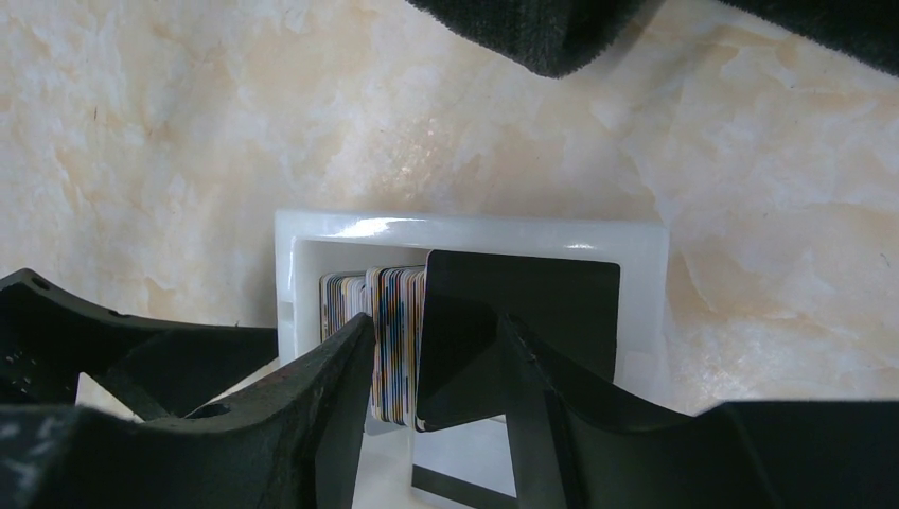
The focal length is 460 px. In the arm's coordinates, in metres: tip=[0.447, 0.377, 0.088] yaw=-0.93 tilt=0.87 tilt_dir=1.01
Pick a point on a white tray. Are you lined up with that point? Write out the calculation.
White tray: pixel (468, 225)
Spot straight below the gripper: (437, 320)
Gap right in the picture ≈ 0.010 m
Gap up in the picture ≈ 0.031 m
Picture right, in the arm's axes = (cos(yaw), sin(yaw)) = (cos(-0.93), sin(-0.93)) = (0.598, -0.802)
Picture up, in the arm's axes = (-sin(yaw), cos(yaw)) = (0.802, 0.598)
Move = gap right × picture right + gap up × picture up = 0.010 × (0.598, -0.802) + 0.031 × (0.802, 0.598) = (0.031, 0.011) m
Goal = tip + move = (0.447, 0.377) + (0.031, 0.011) = (0.478, 0.388) m
Length of the move = √(0.031² + 0.011²) = 0.033 m
Lined up (within 0.02 m)? 0.033 ≥ 0.02, so no
